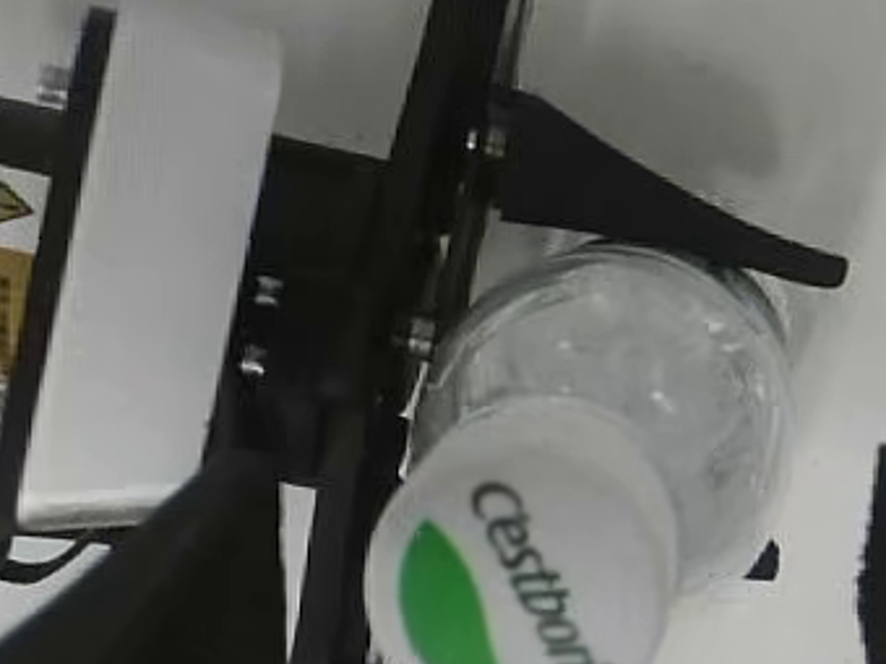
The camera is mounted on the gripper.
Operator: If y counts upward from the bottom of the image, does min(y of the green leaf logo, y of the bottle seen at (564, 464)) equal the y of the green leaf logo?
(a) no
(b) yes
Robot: b
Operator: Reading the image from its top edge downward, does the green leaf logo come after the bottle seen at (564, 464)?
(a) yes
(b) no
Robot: a
